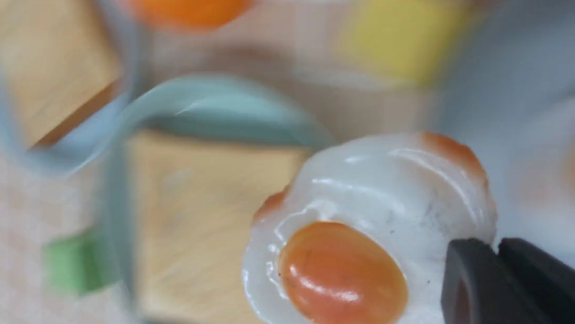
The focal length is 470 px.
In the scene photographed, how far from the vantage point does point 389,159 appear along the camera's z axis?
4.54 inches

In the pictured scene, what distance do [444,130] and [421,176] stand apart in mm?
83

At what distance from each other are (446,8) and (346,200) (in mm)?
89

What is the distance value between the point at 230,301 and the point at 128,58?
156 mm

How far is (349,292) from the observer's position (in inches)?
4.45

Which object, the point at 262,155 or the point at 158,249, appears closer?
the point at 262,155

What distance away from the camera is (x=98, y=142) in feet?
0.971

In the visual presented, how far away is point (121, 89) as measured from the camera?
0.966 feet

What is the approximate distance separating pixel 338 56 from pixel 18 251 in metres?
0.309

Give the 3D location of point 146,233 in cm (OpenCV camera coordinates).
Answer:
(-8.1, 4.1, 27.8)

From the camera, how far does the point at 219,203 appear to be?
0.797ft

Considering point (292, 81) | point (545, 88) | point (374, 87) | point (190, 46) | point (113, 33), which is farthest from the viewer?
point (113, 33)

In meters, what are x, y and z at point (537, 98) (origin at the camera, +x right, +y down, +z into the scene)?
(0.090, -0.023, 0.170)

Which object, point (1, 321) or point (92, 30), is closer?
point (92, 30)

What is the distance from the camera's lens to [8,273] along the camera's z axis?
39.4 centimetres

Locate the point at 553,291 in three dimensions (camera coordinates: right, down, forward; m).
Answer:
(0.047, 0.023, 0.083)

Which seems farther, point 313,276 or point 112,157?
point 112,157

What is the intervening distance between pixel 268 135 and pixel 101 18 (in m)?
0.138

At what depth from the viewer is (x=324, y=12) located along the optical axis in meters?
0.220

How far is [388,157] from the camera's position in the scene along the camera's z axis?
116 mm

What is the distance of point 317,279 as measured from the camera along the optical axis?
11.5 cm

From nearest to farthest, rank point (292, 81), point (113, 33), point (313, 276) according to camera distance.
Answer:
point (313, 276) < point (292, 81) < point (113, 33)

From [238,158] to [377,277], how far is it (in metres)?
0.135
